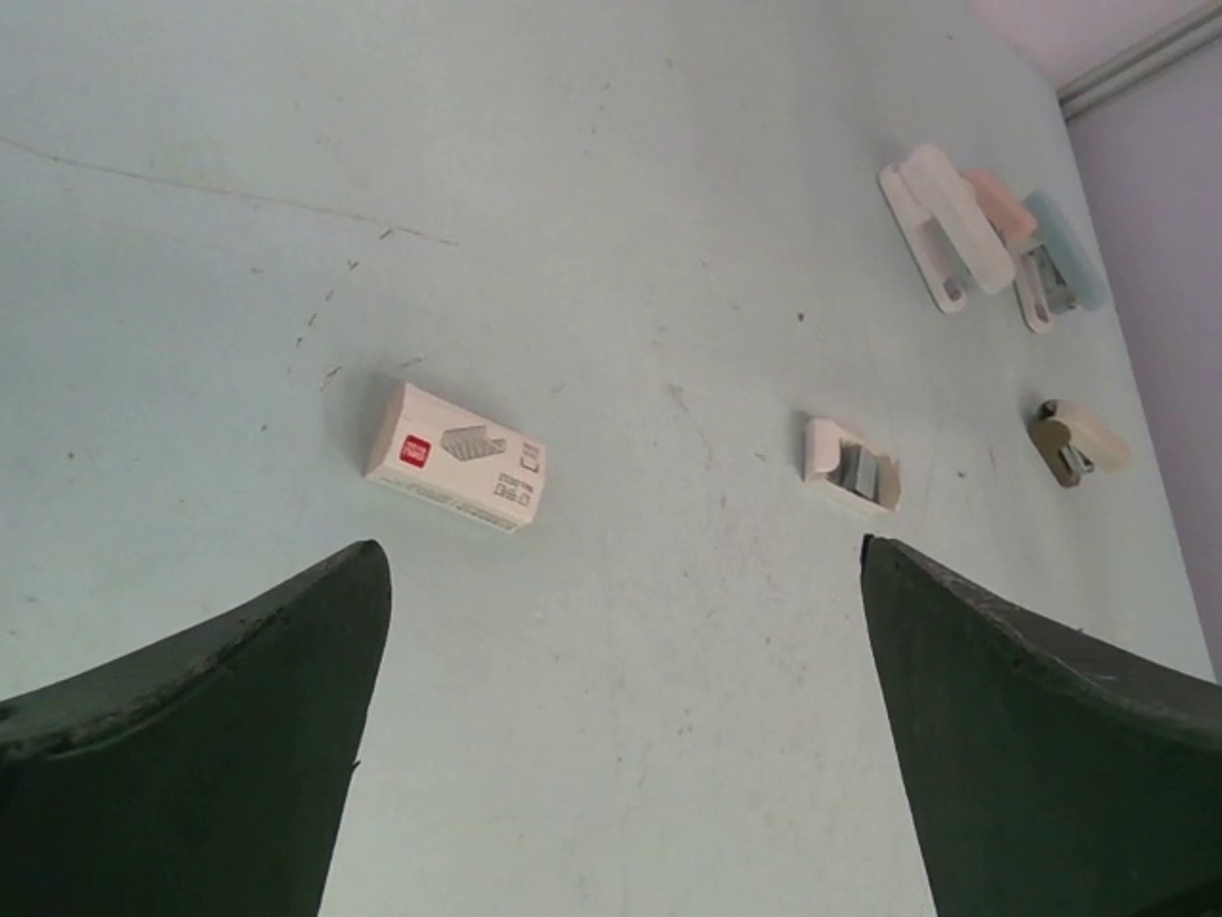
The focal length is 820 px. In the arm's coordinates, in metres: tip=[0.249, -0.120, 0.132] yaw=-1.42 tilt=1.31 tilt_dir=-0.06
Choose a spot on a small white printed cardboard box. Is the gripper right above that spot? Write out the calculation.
Small white printed cardboard box: at (457, 459)
Going straight down, the gripper lands at: (353, 640)
Error right in the picture ≈ 0.021 m
Error up in the picture ≈ 0.057 m
Picture right, in the arm's axes = (cos(yaw), sin(yaw)) = (cos(-1.42), sin(-1.42)) = (0.150, -0.989)
Picture up, in the arm's axes = (-sin(yaw), cos(yaw)) = (0.989, 0.150)
Move = error right * picture right + error up * picture up = 0.021 * (0.150, -0.989) + 0.057 * (0.989, 0.150) = (0.060, -0.012) m
Goal = tip + move = (0.249, -0.120) + (0.060, -0.012) = (0.309, -0.132) m
Distance to move = sqrt(0.060^2 + (-0.012)^2) = 0.061 m
Lined up (within 0.02 m)? 0.061 >= 0.02, so no
